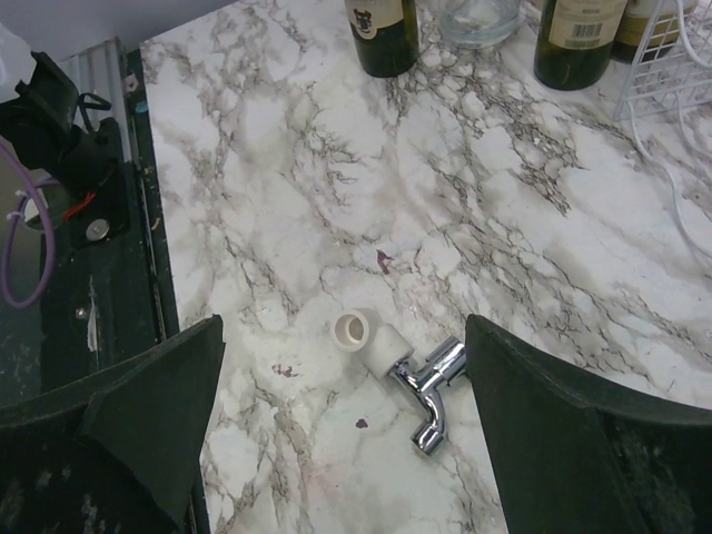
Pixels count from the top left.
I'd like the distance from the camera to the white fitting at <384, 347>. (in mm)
333 mm
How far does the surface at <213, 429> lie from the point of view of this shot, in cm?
37.3 cm
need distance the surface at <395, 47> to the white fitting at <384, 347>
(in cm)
34.2 cm
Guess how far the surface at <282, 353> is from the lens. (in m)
0.391 m
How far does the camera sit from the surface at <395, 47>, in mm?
483 mm
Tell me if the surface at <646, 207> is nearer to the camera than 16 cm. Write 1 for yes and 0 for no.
0
